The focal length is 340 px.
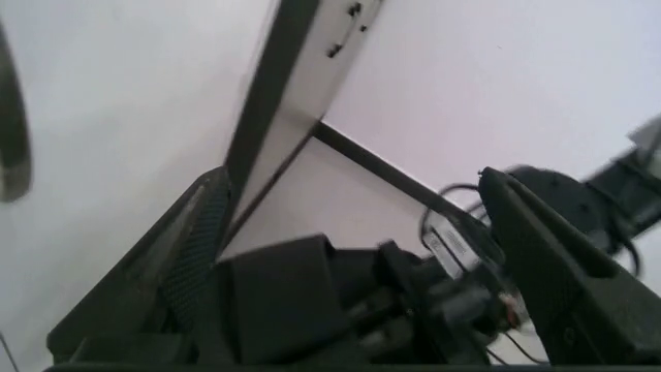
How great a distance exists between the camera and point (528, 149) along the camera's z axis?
967mm
